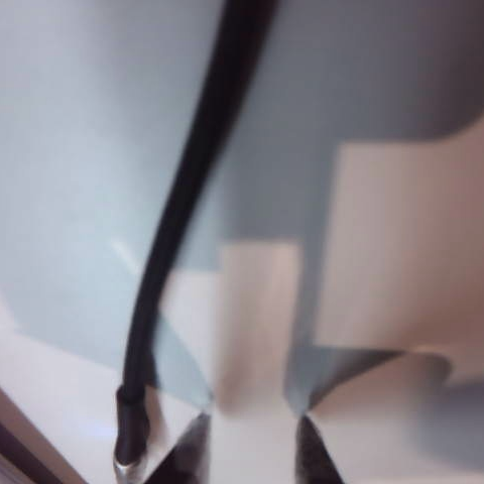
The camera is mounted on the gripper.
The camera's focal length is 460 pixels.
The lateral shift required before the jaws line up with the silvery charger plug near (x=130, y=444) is 31 millimetres left.
